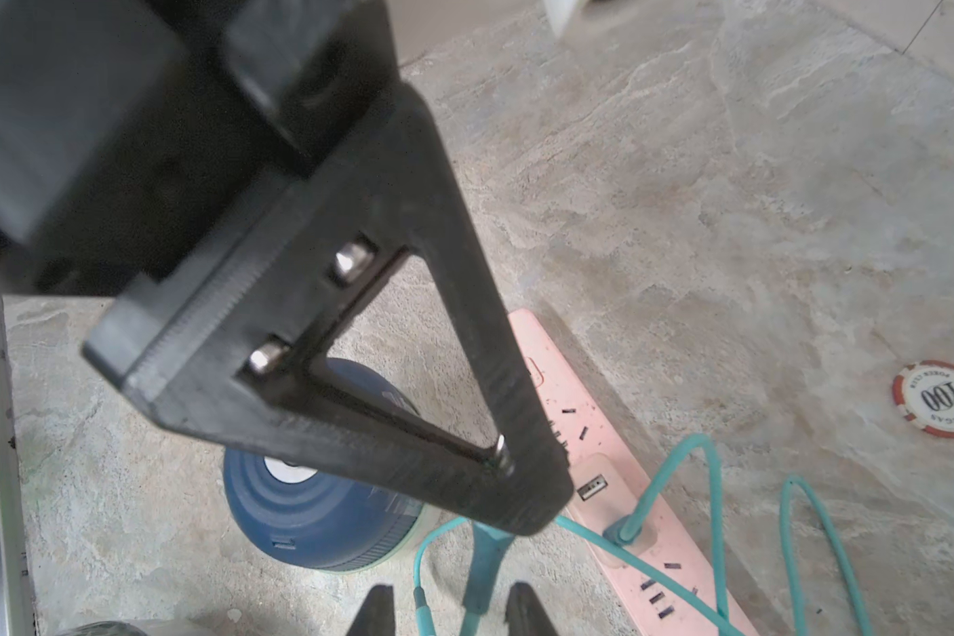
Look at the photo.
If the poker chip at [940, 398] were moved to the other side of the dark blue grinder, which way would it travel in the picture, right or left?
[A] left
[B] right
A
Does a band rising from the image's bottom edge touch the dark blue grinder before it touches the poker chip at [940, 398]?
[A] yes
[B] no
A
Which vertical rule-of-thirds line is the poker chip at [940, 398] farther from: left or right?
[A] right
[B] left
B
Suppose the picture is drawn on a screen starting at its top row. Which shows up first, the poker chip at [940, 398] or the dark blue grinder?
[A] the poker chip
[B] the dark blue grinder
A
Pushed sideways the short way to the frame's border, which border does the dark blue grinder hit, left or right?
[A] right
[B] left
B
